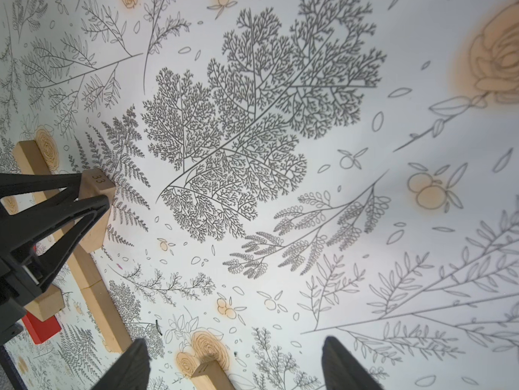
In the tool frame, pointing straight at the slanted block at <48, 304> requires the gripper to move down.
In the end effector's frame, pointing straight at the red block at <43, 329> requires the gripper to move down.
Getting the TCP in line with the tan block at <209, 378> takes 0.8 inches to the left and 4.7 inches down.
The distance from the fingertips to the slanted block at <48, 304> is 13.5 inches.
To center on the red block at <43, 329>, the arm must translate left.
